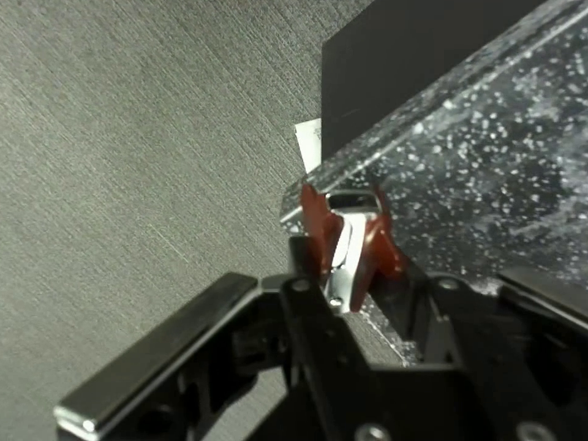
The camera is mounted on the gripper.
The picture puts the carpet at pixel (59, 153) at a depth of 114.7 cm.
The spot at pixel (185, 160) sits 111.8 cm from the camera.
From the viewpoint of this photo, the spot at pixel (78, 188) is 118.6 cm away.
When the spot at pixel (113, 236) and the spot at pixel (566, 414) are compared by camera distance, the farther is the spot at pixel (113, 236).
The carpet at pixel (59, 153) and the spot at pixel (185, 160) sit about 34.4 cm from each other.
